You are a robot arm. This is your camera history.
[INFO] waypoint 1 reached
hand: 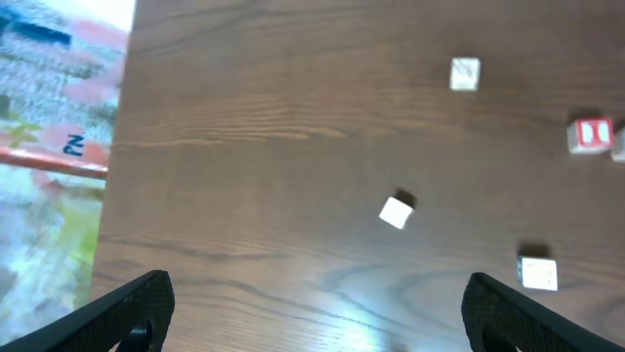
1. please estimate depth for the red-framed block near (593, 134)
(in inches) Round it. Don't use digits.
thirteen inches
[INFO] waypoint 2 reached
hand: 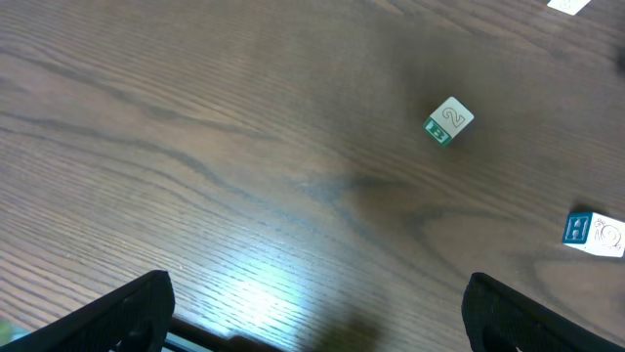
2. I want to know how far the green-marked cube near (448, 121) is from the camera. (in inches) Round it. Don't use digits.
twelve inches
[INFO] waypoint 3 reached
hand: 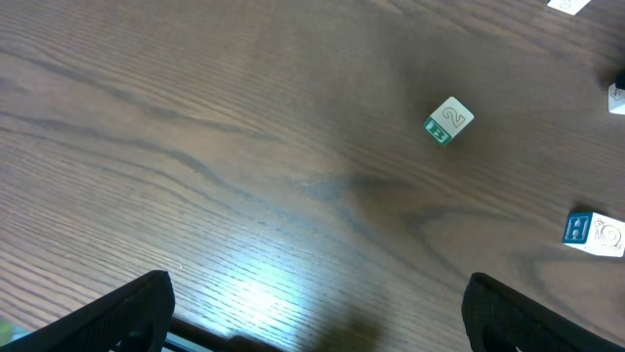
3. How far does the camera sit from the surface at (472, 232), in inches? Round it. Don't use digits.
twelve inches
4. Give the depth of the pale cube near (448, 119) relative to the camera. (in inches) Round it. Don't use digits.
twelve inches
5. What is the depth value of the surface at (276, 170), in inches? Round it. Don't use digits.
thirteen inches
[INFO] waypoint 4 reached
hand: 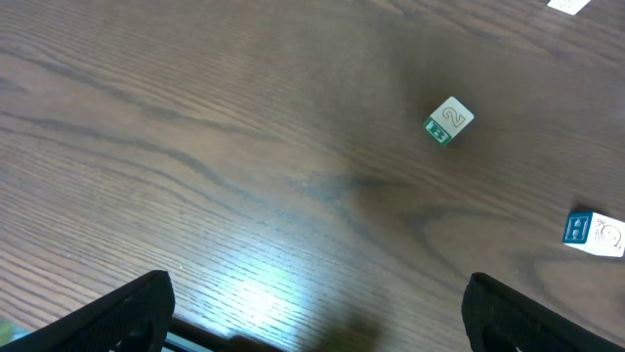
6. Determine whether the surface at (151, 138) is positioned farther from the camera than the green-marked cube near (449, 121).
yes
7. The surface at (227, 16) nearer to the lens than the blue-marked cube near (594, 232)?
no
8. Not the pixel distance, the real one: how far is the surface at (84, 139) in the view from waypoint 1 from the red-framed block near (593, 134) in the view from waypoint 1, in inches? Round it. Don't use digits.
forty-three inches
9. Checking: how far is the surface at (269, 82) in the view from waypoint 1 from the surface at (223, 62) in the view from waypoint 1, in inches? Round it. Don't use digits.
four inches
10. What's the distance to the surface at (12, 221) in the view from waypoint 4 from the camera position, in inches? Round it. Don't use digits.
thirteen inches
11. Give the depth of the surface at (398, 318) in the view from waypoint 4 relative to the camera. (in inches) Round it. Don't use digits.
twelve inches
